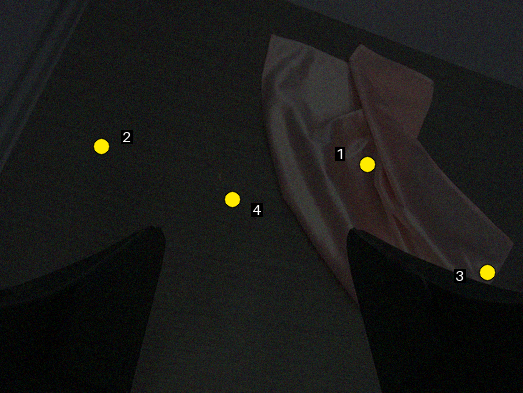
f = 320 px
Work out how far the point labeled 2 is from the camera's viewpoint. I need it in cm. 39.9 cm
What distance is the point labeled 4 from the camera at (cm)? 42.0 cm
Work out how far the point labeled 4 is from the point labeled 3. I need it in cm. 40.5 cm
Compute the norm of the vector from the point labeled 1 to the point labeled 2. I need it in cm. 37.8 cm
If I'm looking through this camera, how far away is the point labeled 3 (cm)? 48.8 cm
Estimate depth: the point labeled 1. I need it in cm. 49.7 cm
